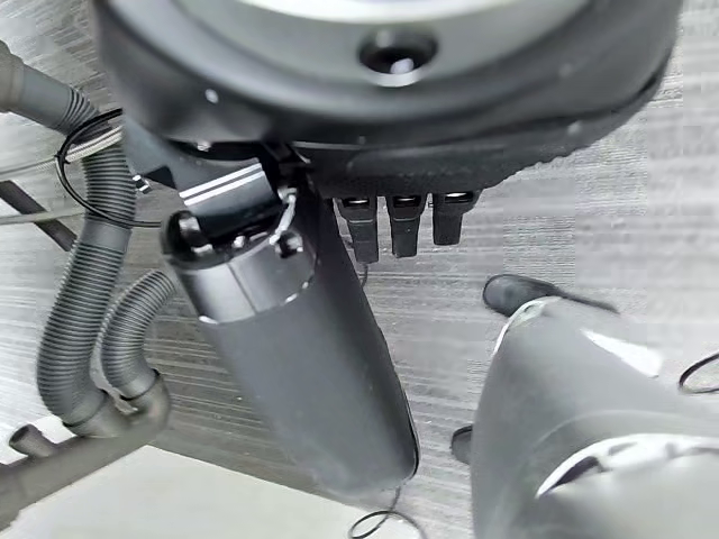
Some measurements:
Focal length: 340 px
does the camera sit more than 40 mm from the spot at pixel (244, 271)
Yes.
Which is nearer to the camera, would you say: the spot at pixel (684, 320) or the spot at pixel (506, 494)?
The spot at pixel (506, 494).
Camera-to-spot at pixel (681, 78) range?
About 475 mm.
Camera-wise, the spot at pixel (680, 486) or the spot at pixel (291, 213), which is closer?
The spot at pixel (291, 213).
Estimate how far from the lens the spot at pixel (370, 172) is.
About 69 mm.
